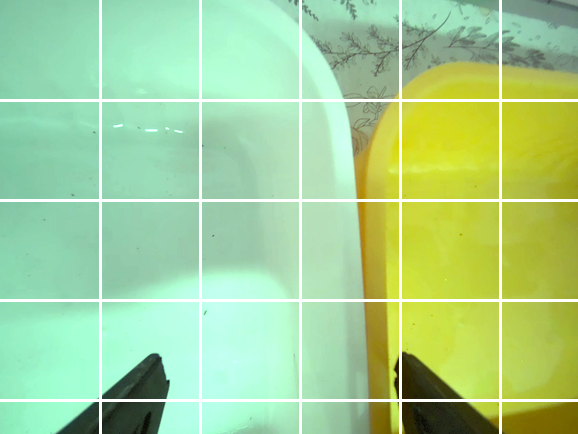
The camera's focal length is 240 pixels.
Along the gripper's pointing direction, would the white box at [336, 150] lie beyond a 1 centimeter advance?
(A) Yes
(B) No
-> (A)
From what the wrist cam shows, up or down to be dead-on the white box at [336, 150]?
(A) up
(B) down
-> (A)
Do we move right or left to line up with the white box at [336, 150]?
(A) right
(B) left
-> (A)
